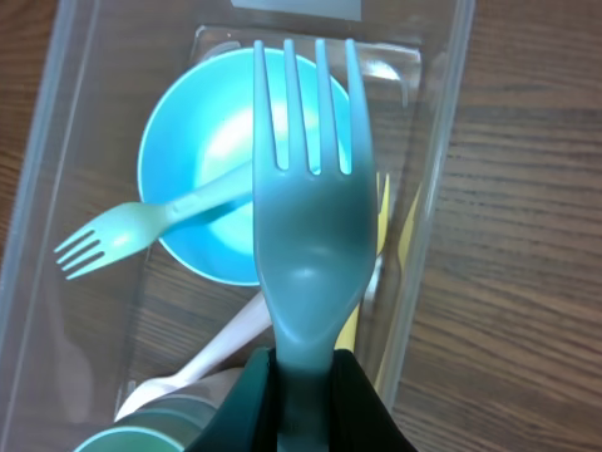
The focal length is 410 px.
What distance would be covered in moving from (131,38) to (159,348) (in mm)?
198

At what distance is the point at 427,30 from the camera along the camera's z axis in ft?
0.821

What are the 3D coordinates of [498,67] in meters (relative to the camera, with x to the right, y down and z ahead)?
(0.119, -0.096, 0.244)

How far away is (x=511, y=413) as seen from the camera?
9.24 inches

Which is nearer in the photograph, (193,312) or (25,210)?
(25,210)

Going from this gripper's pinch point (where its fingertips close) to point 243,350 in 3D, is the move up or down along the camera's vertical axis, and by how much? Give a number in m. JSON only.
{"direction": "down", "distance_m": 0.048}

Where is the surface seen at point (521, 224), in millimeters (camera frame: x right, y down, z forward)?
(129, -1, 238)

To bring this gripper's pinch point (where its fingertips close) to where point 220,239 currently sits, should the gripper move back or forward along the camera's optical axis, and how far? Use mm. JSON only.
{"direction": "forward", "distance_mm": 145}

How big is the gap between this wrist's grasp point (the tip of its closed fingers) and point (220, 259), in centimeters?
13.7

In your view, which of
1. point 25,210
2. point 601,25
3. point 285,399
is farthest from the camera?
point 601,25

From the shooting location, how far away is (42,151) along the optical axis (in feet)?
0.630

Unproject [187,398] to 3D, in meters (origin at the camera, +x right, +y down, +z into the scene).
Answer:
(-0.051, 0.078, 0.183)

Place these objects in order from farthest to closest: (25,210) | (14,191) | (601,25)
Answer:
(14,191) > (601,25) > (25,210)

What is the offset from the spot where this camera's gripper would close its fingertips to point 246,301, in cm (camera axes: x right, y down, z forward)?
(-3.6, 1.6, 17.5)

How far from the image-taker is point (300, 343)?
0.084 metres

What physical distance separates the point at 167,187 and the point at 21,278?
0.082 meters

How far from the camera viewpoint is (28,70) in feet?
1.027

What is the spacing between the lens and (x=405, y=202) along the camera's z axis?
25.1cm

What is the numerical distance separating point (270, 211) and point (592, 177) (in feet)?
0.735

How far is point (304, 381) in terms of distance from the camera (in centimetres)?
8.4

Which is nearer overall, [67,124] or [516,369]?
[67,124]

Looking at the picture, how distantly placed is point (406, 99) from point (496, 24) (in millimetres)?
69

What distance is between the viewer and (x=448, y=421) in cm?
24.2

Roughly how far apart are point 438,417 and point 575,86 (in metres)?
0.211

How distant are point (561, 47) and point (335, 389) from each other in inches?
10.15

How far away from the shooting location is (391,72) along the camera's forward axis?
254 mm

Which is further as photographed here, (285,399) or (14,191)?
(14,191)
